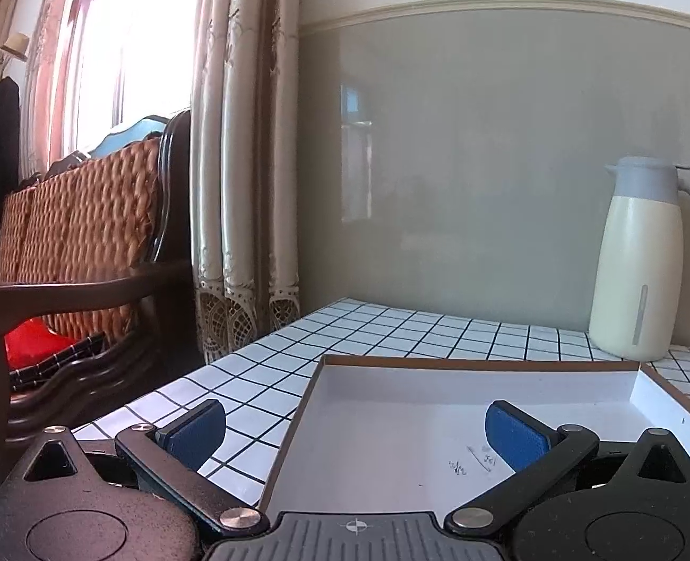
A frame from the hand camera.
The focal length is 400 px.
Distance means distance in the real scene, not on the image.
**Question:** Let me check the distance from the spot at pixel <234, 147> to the spot at pixel <250, 228>.
**Answer:** 14.5 cm

**Question:** Let me check the distance from the spot at pixel <587, 104> to the spot at pixel <158, 28>.
**Answer:** 129.7 cm

**Question:** Let me check the distance from the spot at pixel <32, 278> to the spot at pixel <640, 268>.
**Answer:** 162.8 cm

**Question:** Depth of the spot at pixel <250, 228> from the viewer?
**Answer:** 68.1 cm

**Question:** Give the depth of the spot at pixel <587, 104> relative to the camera.
**Answer:** 49.8 cm

**Question:** From the camera, how far is the spot at pixel <65, 66>?
**Answer:** 135.5 cm

**Question:** The spot at pixel <234, 147> — depth?
**Answer:** 64.0 cm

**Question:** Would you say the spot at pixel <32, 278> lies more than 250 cm from where the camera is? True or false?
**Answer:** False

